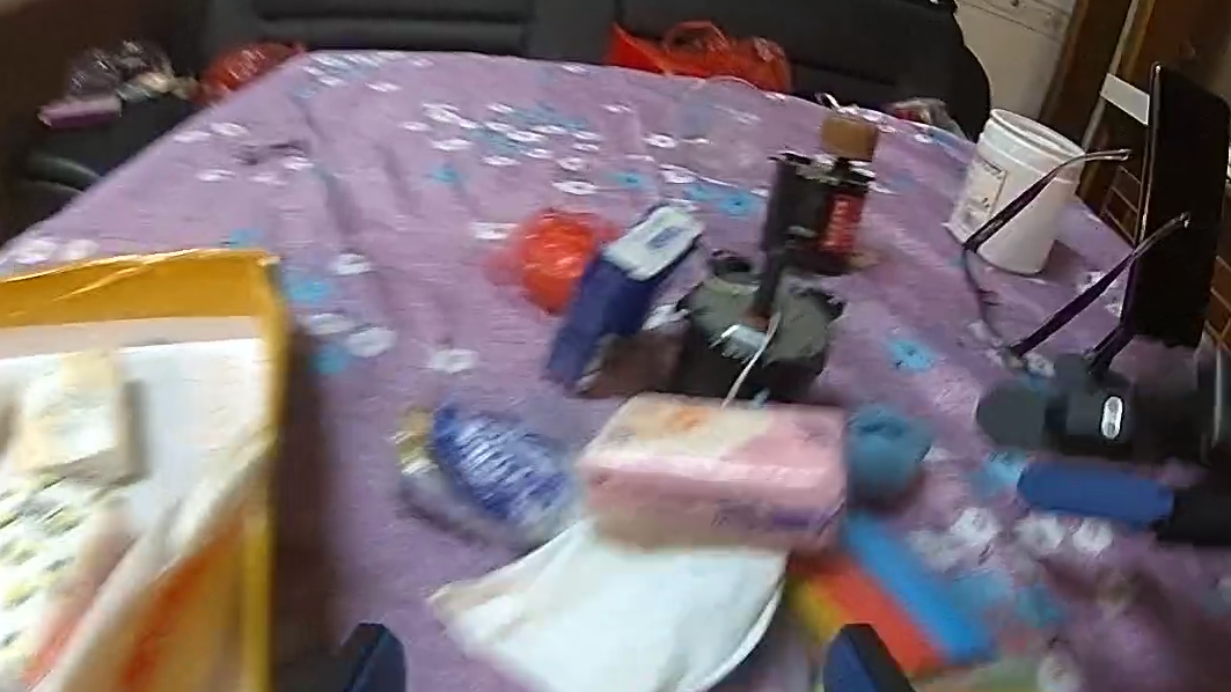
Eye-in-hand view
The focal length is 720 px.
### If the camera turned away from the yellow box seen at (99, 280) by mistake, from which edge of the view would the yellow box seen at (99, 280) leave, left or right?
left

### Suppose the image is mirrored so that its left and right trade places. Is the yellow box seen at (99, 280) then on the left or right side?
right

